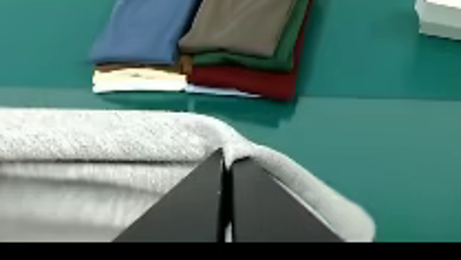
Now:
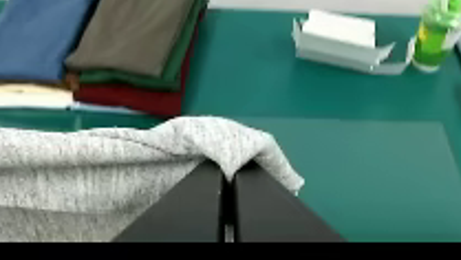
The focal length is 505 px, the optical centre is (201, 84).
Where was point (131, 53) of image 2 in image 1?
[242, 33]
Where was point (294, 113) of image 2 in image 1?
[419, 93]
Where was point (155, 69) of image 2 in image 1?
[267, 48]
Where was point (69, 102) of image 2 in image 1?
[183, 84]
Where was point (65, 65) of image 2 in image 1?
[178, 47]
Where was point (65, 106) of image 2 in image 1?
[179, 89]
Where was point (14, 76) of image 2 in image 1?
[131, 58]
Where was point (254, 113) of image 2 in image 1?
[374, 93]
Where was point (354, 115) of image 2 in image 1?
out of view
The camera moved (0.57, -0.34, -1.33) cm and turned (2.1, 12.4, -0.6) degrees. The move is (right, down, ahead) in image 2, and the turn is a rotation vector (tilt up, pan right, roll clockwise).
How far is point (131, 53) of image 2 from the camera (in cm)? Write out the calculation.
In image 1: (242, 33)
Lens distortion: small
Without the rotation = (242, 33) rotated by (-2.1, -12.4, 0.6) degrees = (133, 51)
Parallax in x = 133 - 131 = 2 px, too small to triangulate
Estimated depth ~ 88.0 cm
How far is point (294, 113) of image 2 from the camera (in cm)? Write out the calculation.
In image 1: (419, 93)
Lens distortion: small
Without the rotation = (419, 93) rotated by (-2.1, -12.4, 0.6) degrees = (299, 112)
Parallax in x = 299 - 294 = 5 px, too small to triangulate
Estimated depth ~ 89.4 cm
